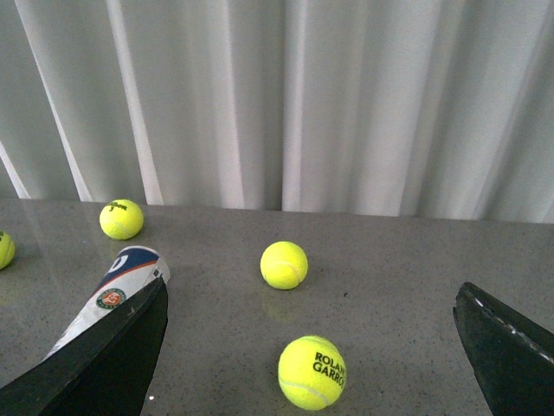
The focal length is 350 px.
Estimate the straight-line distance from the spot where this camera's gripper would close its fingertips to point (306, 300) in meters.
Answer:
0.396

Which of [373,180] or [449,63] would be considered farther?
[373,180]

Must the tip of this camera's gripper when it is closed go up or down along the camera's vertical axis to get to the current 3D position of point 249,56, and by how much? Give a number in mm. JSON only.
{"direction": "up", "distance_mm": 271}

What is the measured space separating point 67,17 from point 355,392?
26.55 inches

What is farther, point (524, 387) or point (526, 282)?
point (526, 282)

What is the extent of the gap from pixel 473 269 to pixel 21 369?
0.628 meters

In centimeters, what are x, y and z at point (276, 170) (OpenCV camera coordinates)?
(-0.2, -8.4, 69.0)

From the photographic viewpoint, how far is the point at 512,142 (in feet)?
2.030

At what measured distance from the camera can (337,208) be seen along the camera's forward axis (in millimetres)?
725

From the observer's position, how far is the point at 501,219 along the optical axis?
0.708 m

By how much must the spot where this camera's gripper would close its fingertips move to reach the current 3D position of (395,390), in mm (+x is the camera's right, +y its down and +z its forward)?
(118, 168, 266)

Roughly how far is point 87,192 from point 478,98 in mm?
757

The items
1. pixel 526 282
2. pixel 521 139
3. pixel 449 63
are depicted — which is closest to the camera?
pixel 526 282

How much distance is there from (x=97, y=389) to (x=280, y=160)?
625 millimetres

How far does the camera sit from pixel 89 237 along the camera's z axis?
0.613 meters

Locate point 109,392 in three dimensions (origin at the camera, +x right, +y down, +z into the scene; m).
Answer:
(-0.036, 0.039, 0.073)

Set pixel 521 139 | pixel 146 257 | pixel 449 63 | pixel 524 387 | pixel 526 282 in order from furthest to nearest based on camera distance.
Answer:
pixel 521 139 > pixel 449 63 > pixel 526 282 > pixel 146 257 > pixel 524 387

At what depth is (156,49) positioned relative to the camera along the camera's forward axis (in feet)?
1.826

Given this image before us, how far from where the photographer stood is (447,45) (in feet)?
1.771

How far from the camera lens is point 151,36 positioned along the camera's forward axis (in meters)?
0.544

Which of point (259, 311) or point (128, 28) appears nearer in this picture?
point (259, 311)

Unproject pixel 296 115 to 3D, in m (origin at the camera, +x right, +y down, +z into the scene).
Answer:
(0.032, -0.163, 0.584)

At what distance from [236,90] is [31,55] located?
359 mm

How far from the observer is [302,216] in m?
0.683

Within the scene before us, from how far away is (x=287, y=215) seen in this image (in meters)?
0.686

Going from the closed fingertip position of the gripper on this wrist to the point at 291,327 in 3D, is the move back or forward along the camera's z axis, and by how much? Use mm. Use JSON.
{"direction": "forward", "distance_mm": 340}

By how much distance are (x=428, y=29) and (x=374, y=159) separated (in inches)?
8.78
